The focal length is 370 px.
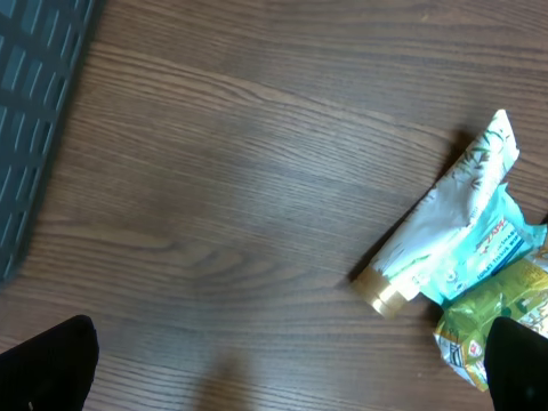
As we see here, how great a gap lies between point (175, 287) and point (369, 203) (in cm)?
20.3

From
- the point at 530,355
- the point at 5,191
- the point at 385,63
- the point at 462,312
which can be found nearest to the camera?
the point at 530,355

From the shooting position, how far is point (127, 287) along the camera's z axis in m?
0.35

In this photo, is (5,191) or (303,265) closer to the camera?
(5,191)

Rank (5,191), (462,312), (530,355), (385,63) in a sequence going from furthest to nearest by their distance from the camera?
(385,63) → (462,312) → (5,191) → (530,355)

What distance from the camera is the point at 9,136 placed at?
248 millimetres

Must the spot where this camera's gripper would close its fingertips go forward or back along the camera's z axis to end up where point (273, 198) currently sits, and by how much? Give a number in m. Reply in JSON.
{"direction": "forward", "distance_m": 0.261}

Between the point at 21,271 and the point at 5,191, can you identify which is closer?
the point at 5,191

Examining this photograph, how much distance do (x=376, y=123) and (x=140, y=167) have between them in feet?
0.75

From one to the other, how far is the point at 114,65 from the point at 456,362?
0.41 meters

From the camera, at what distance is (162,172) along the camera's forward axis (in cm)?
35.0

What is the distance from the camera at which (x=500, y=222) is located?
336 mm

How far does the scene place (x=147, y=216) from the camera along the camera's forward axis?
351 mm

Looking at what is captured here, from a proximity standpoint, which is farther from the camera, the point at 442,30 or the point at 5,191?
the point at 442,30

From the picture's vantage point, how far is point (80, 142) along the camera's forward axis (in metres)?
0.34

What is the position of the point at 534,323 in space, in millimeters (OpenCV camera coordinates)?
(218, 99, 299)

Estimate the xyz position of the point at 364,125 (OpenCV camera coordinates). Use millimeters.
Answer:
(89, -78, 358)

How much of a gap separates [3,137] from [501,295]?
40.3cm

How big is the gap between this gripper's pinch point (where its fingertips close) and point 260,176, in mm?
267

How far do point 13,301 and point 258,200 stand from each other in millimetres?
246

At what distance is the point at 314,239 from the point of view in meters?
0.36

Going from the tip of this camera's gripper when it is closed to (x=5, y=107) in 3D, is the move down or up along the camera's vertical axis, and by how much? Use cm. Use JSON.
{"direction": "up", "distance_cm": 9.4}

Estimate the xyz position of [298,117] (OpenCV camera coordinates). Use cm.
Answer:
(2.4, -8.4, 35.4)

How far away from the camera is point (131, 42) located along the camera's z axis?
1.128 feet

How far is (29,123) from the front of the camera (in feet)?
0.88

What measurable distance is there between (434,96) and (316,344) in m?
0.27

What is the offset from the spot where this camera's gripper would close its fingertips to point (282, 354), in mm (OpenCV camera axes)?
(7, 112, 268)
